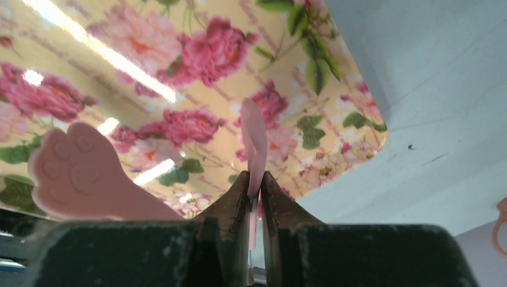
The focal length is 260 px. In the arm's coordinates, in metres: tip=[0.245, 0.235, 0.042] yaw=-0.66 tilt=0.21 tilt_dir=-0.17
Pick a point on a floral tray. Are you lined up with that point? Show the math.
Floral tray: at (144, 68)
Spot straight below the gripper: (246, 137)
Offset right in the image ~ -0.047 m
Offset up in the image ~ 0.057 m
Image right, in the arm's axes = (cos(yaw), sin(yaw)) = (cos(-0.66), sin(-0.66)) = (0.790, -0.613)
Image up, in the arm's axes = (-sin(yaw), cos(yaw)) = (0.613, 0.790)
Move = offset right * image right + offset up * image up = -0.047 * (0.790, -0.613) + 0.057 * (0.613, 0.790) = (-0.002, 0.074) m
Target = tip + move = (0.245, 0.235) + (-0.002, 0.074) = (0.243, 0.309) m
Length of the move = sqrt((-0.002)**2 + 0.074**2) = 0.074 m
Lined up (within 0.02 m)? 0.074 >= 0.02, so no
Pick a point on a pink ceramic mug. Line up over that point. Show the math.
Pink ceramic mug: at (495, 231)
Spot straight below the gripper: (246, 137)
Offset right in the image ~ 0.365 m
Offset up in the image ~ -0.253 m
Image right, in the arm's axes = (cos(yaw), sin(yaw)) = (cos(-0.66), sin(-0.66)) = (0.790, -0.613)
Image up, in the arm's axes = (-sin(yaw), cos(yaw)) = (0.613, 0.790)
Move = offset right * image right + offset up * image up = 0.365 * (0.790, -0.613) + (-0.253) * (0.613, 0.790) = (0.133, -0.424) m
Target = tip + move = (0.245, 0.235) + (0.133, -0.424) = (0.378, -0.189) m
Length of the move = sqrt(0.133**2 + (-0.424)**2) = 0.444 m
Lined up to begin with (within 0.02 m)? 0.444 >= 0.02, so no
